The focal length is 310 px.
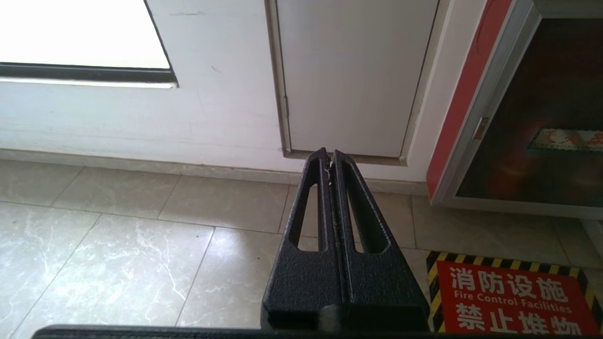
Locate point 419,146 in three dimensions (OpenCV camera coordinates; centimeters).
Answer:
(48.9, -10.6, 129.4)

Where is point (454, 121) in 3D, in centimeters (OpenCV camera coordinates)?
(52.4, -17.6, 107.0)

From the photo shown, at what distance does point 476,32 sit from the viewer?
0.935 m

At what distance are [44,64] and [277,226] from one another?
126.2 cm

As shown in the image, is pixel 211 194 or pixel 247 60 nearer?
pixel 247 60

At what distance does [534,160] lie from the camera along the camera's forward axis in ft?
3.405

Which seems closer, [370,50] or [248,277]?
[370,50]

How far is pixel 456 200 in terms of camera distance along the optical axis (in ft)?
4.040

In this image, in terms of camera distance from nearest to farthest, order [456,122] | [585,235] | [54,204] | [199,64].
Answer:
[456,122]
[199,64]
[585,235]
[54,204]

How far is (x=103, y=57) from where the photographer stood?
4.254ft

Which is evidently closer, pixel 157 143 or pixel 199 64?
pixel 199 64

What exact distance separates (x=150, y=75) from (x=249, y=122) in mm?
454

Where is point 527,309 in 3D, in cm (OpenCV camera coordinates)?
(81.7, 50.2, 112.2)

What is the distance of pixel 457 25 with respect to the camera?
94.2 centimetres

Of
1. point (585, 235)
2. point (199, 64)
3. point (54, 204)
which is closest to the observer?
point (199, 64)

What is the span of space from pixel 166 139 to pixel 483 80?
133.0cm

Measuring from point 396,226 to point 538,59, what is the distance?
2.687 ft

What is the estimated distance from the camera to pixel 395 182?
1.463 meters

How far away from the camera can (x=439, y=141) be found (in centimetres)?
121.3

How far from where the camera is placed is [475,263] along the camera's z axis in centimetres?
124.8

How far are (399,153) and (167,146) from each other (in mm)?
1114

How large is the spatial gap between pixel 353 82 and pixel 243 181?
0.761 metres

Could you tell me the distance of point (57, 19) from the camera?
3.946ft
